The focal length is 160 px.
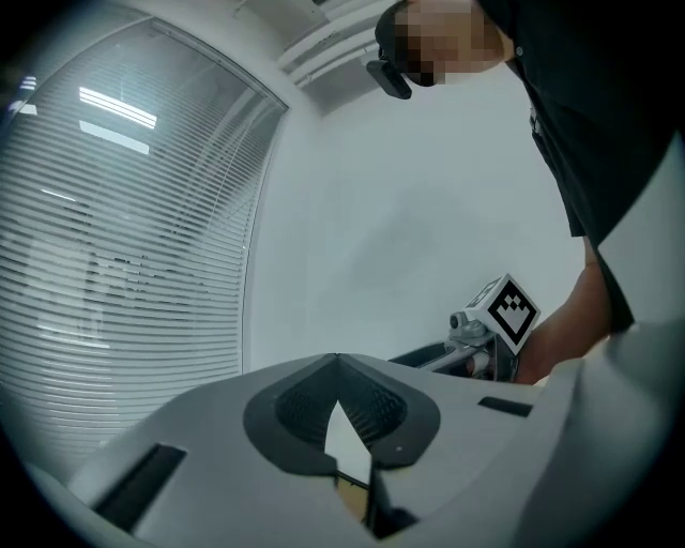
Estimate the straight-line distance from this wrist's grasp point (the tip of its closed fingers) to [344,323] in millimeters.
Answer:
548

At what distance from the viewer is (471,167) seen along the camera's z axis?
1.474 ft

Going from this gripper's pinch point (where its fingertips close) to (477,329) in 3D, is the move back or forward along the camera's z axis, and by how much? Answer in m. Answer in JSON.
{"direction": "forward", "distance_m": 0.040}

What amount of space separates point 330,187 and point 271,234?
0.395m

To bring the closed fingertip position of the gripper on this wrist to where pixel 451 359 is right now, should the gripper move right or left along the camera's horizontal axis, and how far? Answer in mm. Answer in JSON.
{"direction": "right", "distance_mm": 104}

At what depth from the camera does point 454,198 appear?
0.482 m

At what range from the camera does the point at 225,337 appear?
0.461 m

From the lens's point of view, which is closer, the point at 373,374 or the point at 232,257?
the point at 373,374

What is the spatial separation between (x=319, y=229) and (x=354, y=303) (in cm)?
40.4

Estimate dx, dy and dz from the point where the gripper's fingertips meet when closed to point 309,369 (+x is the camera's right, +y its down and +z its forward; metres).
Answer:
(-0.026, 0.001, -0.027)

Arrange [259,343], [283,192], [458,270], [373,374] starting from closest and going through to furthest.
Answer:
[373,374] → [458,270] → [259,343] → [283,192]

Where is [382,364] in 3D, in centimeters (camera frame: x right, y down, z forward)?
(2.4, 5.4, 8.7)

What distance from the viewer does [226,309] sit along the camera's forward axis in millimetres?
484

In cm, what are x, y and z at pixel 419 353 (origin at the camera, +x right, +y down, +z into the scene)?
(11.2, 11.7, 20.7)

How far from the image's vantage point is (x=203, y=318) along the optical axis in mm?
413

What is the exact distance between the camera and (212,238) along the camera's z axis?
46.5cm

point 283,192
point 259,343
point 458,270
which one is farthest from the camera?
point 283,192

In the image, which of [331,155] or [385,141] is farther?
[331,155]

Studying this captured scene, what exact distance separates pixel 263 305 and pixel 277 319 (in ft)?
0.287

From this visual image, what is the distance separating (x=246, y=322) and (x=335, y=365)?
57.6cm

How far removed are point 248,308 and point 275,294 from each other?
130 mm

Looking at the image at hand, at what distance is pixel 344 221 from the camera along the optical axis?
71.2cm

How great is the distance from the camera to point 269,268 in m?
0.651

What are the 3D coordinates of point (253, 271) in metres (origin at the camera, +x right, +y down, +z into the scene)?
(-0.349, -0.009, 0.591)

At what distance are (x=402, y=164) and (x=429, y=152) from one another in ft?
0.423

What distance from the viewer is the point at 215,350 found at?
1.387 ft

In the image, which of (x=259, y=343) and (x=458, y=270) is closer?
(x=458, y=270)
